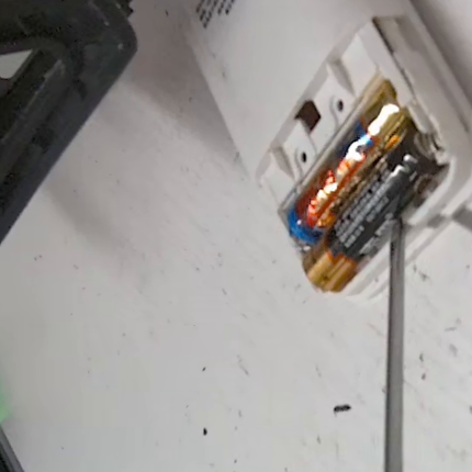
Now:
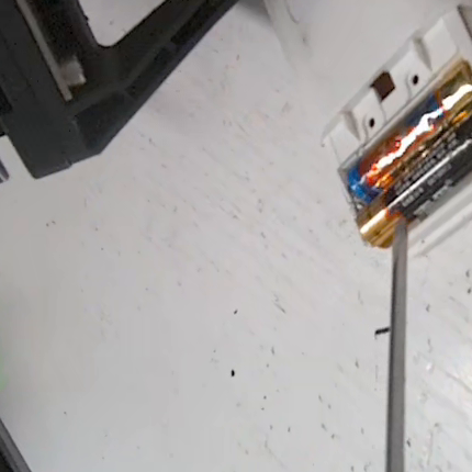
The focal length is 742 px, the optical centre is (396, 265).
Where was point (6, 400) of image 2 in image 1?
[13, 426]
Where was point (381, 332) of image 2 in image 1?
[340, 409]
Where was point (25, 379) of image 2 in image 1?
[29, 409]
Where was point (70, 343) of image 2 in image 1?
[64, 378]
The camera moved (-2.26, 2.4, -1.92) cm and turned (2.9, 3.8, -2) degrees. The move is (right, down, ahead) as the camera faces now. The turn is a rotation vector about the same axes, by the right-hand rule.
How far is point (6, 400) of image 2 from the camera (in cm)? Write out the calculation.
Same point in image 1: (13, 426)
Lens distortion: small, but non-square pixels can throw off triangulation
Depth: about 38.0 cm
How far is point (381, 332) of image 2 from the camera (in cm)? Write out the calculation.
Same point in image 1: (340, 409)
Lens distortion: small, but non-square pixels can throw off triangulation
Depth: about 19.4 cm
